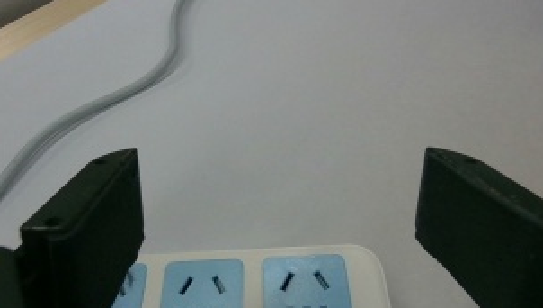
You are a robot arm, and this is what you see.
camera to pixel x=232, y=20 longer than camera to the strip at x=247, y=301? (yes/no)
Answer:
Yes.
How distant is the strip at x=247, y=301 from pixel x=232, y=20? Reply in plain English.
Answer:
I get 247 millimeters.
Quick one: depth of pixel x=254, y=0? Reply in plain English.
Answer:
I'd estimate 348 millimeters.
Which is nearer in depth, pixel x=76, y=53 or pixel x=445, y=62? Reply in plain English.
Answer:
Pixel x=445, y=62 sits closer.
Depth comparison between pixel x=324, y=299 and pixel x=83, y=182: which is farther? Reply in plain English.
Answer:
Pixel x=324, y=299, I'd say.
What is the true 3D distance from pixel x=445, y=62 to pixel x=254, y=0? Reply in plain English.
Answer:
171 millimeters
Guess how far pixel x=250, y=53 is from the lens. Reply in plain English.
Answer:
I'd say 302 millimeters.
